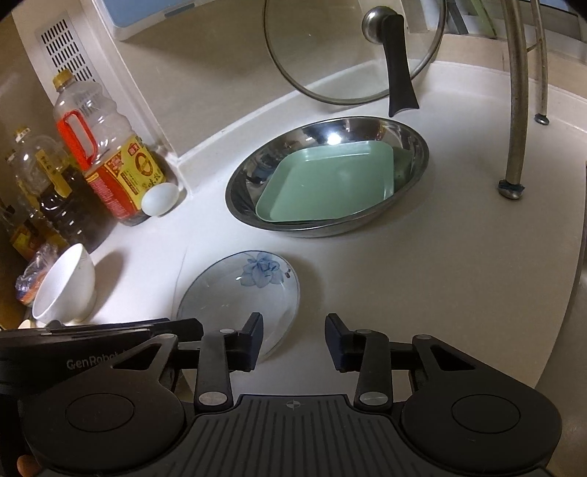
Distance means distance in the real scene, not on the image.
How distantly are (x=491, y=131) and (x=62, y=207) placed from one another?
68.5 cm

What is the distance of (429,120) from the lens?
33.1cm

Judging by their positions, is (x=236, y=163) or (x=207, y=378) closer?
(x=207, y=378)

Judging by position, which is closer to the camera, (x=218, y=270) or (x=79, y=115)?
(x=218, y=270)

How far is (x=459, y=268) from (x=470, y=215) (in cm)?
6.1

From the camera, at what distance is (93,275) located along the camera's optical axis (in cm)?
29.2

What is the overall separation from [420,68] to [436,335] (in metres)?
0.488

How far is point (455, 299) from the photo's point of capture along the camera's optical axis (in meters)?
0.162

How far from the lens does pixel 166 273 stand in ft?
0.934

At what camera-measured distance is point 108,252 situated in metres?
0.383

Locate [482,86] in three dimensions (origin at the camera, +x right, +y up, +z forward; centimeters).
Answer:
(33.9, 29.7, 33.0)

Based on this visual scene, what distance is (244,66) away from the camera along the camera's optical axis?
347 mm

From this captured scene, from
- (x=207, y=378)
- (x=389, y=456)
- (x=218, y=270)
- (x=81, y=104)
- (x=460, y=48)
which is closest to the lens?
(x=389, y=456)

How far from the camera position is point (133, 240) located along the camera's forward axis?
0.369m

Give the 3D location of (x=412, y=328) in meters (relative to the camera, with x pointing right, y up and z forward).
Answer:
(0.078, -0.049, 0.161)

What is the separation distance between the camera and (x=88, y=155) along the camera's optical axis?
0.303m

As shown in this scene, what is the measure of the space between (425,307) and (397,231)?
75 mm

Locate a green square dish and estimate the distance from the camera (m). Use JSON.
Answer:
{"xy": [330, 187], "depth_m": 0.283}
